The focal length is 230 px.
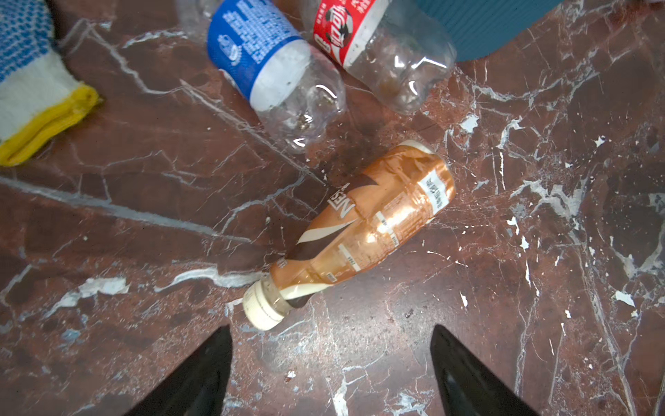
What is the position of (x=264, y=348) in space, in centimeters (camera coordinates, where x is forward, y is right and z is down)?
(18.9, -5.4, 10.7)

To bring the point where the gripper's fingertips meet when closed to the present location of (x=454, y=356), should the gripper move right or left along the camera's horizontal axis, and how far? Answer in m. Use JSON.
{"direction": "right", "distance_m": 0.041}

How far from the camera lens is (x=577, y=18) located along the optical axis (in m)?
0.255

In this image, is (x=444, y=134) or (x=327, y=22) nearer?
(x=327, y=22)

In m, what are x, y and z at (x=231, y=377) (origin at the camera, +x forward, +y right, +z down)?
(0.184, -0.079, 0.126)

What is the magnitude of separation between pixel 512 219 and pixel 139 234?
332 mm

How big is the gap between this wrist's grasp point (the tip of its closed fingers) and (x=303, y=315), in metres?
0.109

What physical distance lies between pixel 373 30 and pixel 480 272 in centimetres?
21.5

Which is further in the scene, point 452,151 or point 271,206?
point 452,151

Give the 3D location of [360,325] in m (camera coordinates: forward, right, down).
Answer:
(0.202, 0.025, 0.096)

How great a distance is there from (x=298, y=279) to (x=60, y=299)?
0.176 m

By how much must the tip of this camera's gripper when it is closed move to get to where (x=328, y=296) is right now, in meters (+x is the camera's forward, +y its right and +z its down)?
(0.105, -0.001, 0.020)

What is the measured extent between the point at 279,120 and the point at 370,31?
8.5cm

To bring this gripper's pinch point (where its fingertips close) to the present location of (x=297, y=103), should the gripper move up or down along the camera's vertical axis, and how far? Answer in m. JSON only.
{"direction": "up", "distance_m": 0.110}

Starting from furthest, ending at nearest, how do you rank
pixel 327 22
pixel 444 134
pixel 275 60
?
pixel 444 134 → pixel 327 22 → pixel 275 60

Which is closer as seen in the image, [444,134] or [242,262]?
[242,262]

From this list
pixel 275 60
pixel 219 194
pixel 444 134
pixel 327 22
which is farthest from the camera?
pixel 444 134

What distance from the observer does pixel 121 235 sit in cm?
17.7

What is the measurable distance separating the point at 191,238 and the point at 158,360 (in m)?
0.089

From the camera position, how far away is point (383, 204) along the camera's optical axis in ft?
0.485

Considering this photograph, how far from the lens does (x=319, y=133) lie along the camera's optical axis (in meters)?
0.169

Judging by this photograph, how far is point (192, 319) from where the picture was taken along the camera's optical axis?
182mm

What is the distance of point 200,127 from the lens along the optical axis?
189mm

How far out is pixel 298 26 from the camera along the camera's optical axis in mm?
206

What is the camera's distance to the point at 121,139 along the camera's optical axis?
18.0 cm

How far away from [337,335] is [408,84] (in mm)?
194

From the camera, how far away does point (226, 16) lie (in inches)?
5.51
